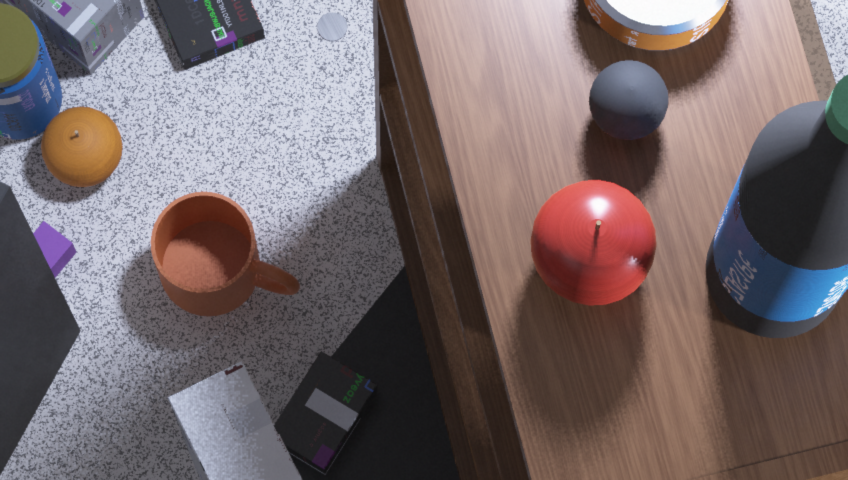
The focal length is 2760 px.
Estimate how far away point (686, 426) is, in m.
1.489
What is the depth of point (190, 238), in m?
2.108
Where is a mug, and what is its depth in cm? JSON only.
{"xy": [211, 255], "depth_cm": 210.5}
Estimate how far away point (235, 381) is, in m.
1.780
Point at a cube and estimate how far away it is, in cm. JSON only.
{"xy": [54, 247], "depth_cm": 208.0}
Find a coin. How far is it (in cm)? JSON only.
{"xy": [332, 26], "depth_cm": 215.5}
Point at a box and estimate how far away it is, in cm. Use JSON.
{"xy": [324, 411], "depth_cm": 205.1}
